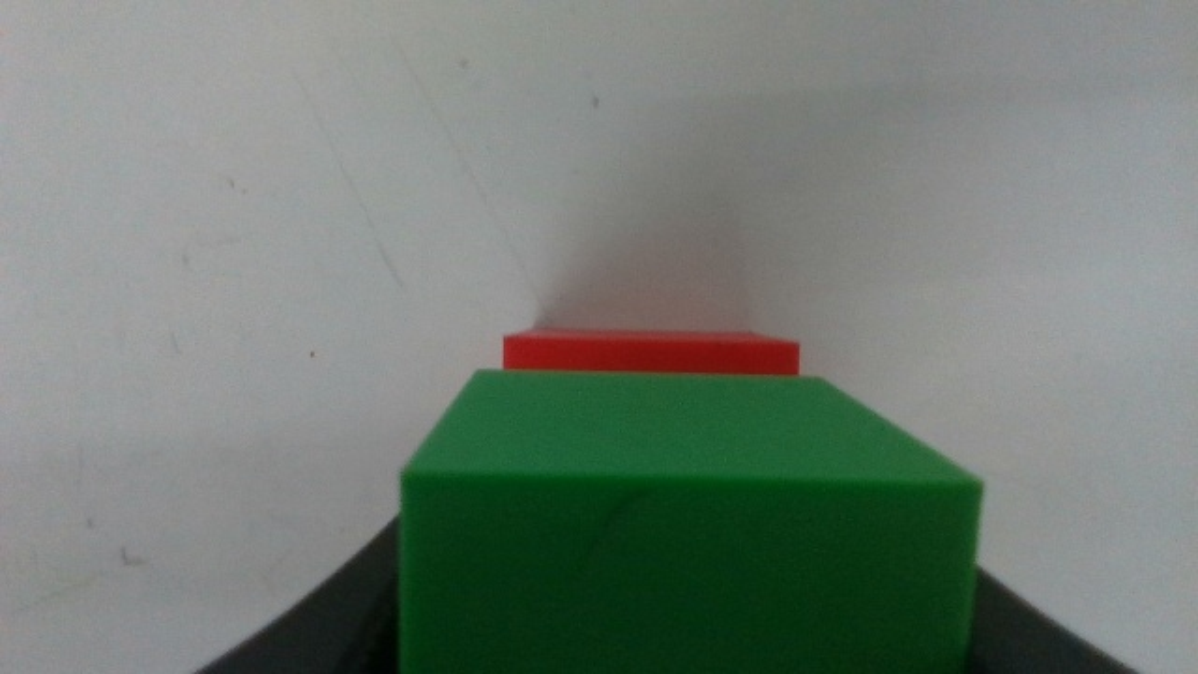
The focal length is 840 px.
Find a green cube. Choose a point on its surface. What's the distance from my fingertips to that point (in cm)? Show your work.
Where the fingertips would meet: pixel (639, 569), depth ≈ 11.9 cm
Green cube: pixel (671, 523), depth ≈ 7.4 cm
Forward = object depth - fingertip depth = 7.4 - 11.9 = -4.5 cm
Right of the fingertips ≈ 0.0 cm
Down from the fingertips ≈ -1.6 cm
Straight-line distance = sqrt(forward^2 + right^2 + down^2) = sqrt((-4.5)^2 + 0.0^2 + (-1.6)^2) = 4.8 cm
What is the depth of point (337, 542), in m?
0.186
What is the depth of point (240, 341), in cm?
18.5
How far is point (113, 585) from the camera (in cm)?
18.6
